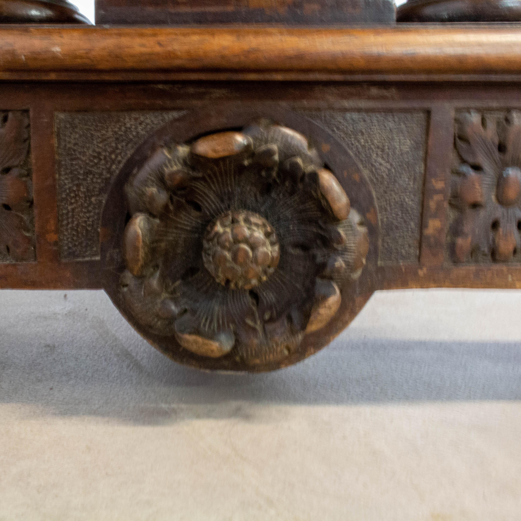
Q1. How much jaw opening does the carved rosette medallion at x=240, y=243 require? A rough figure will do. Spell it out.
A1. twelve centimetres

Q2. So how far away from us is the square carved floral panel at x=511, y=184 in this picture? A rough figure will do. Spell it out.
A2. thirty-seven centimetres

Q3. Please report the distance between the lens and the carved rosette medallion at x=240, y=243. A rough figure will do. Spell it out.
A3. thirty-six centimetres

